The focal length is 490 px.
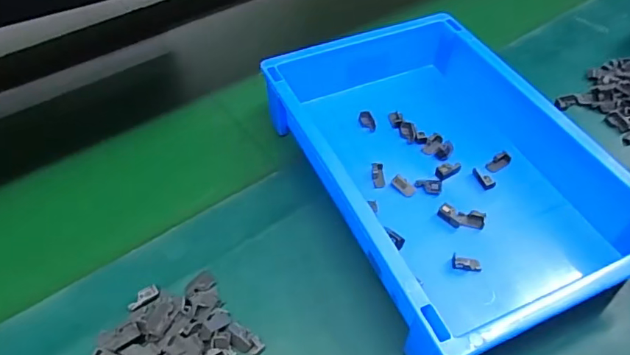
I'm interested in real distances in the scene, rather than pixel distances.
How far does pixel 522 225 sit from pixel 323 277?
0.556 ft

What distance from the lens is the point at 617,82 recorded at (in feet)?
1.680

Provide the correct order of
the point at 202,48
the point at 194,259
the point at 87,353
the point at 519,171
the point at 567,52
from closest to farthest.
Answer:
the point at 87,353
the point at 194,259
the point at 519,171
the point at 567,52
the point at 202,48

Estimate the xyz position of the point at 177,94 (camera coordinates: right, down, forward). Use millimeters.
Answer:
(-183, -110, 646)

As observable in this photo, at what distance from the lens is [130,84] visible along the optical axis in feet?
1.902

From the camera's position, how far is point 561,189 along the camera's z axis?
16.29 inches

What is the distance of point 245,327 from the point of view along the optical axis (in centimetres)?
34.9

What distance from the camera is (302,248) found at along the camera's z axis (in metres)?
0.392

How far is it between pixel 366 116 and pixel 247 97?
5.18 inches

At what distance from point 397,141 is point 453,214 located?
0.098 m

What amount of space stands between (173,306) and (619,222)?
34.0 centimetres

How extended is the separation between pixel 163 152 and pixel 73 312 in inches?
7.60

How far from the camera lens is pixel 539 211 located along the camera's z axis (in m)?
0.406

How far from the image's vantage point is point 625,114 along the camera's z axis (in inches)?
19.43

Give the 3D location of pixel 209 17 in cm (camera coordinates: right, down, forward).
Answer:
(-14.2, -21.6, 65.6)

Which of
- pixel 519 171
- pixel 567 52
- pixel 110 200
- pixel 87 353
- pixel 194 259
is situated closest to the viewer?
pixel 87 353

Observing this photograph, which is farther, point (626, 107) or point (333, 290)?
point (626, 107)

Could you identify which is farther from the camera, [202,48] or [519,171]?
[202,48]

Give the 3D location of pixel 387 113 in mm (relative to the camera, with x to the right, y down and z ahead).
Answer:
(72, -64, 483)

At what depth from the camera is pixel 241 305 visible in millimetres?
359

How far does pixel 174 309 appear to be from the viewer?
0.346 meters

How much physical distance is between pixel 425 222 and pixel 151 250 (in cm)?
22.2
